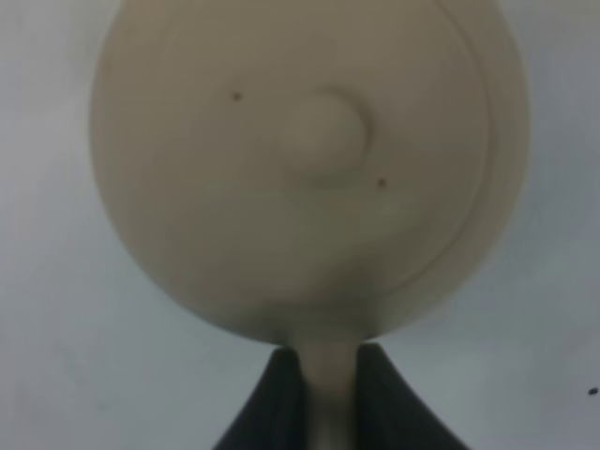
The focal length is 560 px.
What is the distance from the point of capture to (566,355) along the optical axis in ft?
0.607

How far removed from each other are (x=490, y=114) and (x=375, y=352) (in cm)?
7.8

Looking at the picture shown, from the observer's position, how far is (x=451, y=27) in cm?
14.5

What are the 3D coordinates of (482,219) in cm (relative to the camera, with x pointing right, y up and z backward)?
(5.3, 0.2, -16.3)

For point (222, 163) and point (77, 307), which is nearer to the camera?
point (222, 163)

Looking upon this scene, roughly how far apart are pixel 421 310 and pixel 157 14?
0.112m

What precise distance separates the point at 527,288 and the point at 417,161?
0.061m

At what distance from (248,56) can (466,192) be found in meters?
0.068

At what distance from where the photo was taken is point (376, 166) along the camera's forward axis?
148mm

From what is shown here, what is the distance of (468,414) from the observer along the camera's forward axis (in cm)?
19.1

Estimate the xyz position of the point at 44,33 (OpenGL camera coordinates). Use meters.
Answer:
(-0.066, 0.050, -0.147)

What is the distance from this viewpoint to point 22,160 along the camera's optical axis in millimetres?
164

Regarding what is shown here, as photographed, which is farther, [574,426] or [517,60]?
[574,426]

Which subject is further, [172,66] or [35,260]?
[35,260]

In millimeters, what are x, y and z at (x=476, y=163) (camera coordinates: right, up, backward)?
(48, 18, -154)

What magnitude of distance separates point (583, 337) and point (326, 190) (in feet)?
0.333

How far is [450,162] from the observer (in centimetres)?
15.1

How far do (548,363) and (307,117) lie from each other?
0.115 m

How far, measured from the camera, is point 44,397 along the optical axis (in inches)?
7.25

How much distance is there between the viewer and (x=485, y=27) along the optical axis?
0.488 ft

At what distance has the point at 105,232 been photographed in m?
0.171
